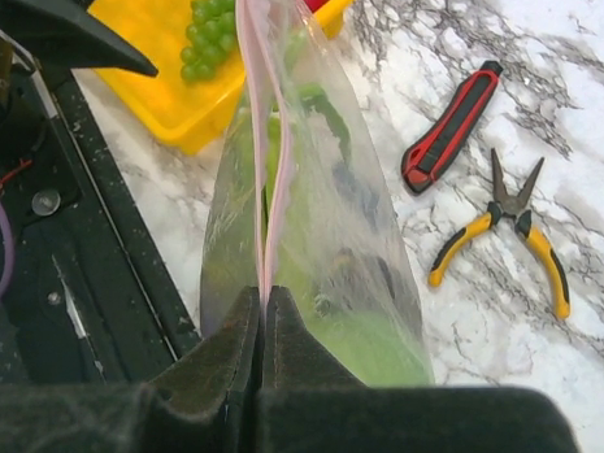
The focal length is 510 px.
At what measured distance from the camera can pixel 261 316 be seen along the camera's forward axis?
0.118m

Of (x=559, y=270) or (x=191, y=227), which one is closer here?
(x=559, y=270)

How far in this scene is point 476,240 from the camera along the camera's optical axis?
45.9cm

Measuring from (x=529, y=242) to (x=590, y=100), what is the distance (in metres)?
0.166

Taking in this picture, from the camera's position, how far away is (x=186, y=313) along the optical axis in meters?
0.464

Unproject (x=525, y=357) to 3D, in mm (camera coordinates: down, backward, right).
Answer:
(108, -422, 184)

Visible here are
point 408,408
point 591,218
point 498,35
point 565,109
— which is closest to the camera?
point 408,408

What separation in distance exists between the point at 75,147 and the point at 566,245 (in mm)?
495

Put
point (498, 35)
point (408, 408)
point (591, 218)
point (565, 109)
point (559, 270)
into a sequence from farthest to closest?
point (498, 35) → point (565, 109) → point (591, 218) → point (559, 270) → point (408, 408)

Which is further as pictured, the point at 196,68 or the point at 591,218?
the point at 196,68

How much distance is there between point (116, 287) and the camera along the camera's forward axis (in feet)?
1.569

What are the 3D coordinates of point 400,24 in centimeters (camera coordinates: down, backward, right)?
(-21.7, -54.8, 10.6)

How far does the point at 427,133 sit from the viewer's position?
48.5 cm

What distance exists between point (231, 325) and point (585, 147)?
47.5 cm

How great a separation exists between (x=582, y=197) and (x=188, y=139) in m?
0.363

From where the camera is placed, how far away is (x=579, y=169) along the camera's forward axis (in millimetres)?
474

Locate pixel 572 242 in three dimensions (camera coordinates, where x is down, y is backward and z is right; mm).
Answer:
(14, -451, 237)

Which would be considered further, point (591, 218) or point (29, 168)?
point (29, 168)

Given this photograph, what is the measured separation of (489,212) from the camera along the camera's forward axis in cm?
45.5

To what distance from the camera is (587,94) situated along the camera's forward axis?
49.9 centimetres

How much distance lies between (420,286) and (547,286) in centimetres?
10.8

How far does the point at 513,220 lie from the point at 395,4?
10.66 inches

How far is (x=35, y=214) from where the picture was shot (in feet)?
1.662
